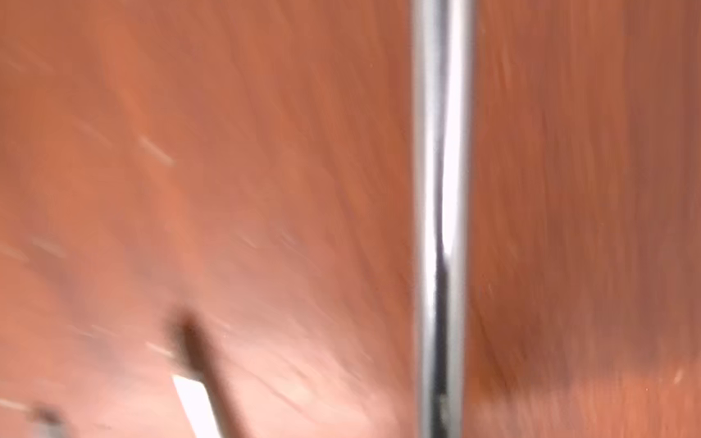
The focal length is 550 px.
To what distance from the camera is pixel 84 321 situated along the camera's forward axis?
5.22 inches

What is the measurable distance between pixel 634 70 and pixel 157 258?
106 mm

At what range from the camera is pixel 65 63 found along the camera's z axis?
0.400 ft

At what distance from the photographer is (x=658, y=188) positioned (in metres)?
0.111

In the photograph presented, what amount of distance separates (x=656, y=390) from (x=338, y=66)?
9.9 cm

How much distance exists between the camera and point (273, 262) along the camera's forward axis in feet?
0.407

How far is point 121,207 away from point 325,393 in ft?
0.188

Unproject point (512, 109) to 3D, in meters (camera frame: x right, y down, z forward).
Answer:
(0.033, -0.020, 0.113)

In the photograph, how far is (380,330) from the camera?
0.124m

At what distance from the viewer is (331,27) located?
0.114 metres

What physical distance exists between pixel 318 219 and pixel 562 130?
54 mm

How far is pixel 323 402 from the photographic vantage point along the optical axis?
0.129 m

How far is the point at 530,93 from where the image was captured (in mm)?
112

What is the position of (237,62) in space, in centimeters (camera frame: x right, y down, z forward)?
(-2.1, -2.7, 11.7)

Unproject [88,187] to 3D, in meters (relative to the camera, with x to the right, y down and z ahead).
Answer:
(-0.052, -0.005, 0.126)

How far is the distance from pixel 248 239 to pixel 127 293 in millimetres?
30

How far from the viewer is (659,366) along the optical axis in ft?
0.387
